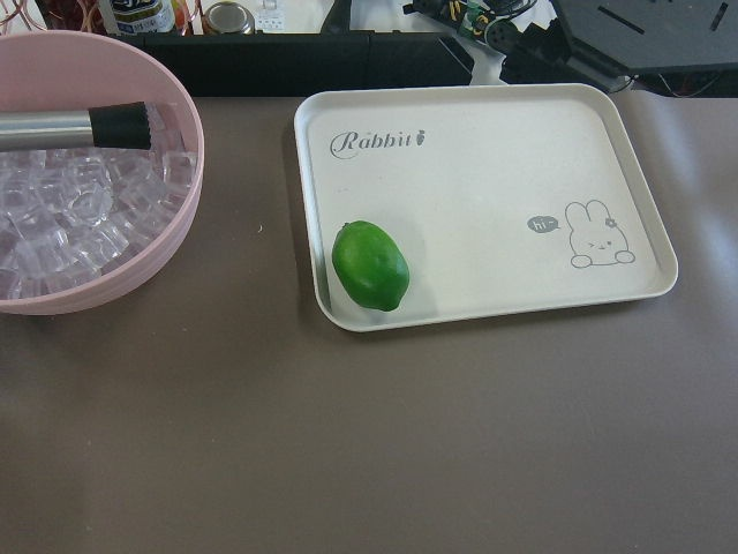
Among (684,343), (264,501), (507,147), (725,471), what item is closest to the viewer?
(264,501)

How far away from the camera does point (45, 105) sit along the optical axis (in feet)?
1.265

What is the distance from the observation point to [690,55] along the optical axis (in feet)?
1.802

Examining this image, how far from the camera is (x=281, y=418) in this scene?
0.374 m

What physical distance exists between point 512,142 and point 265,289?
26.3 cm

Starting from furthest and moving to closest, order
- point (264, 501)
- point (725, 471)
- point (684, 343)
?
point (684, 343)
point (725, 471)
point (264, 501)

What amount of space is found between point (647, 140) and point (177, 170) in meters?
0.431

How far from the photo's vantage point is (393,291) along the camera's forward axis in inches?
15.05

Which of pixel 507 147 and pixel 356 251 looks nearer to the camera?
pixel 356 251

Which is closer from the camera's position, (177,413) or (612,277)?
(177,413)

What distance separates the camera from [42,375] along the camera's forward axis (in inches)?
14.37

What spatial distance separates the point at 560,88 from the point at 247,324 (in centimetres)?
37.3

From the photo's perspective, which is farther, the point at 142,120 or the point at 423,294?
the point at 423,294

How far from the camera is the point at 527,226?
461 mm

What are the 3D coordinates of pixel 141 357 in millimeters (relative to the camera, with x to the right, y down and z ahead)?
(-161, 54, 378)

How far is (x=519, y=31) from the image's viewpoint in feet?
2.009

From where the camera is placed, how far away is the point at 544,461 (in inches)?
15.22

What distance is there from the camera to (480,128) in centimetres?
49.5

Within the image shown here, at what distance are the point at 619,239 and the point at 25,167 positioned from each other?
18.15 inches

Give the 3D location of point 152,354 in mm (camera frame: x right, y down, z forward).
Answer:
(-153, 53, 380)

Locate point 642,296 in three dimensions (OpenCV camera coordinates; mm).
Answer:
(224, 13, 440)

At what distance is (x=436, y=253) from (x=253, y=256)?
0.147 meters

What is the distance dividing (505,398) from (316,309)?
157 mm
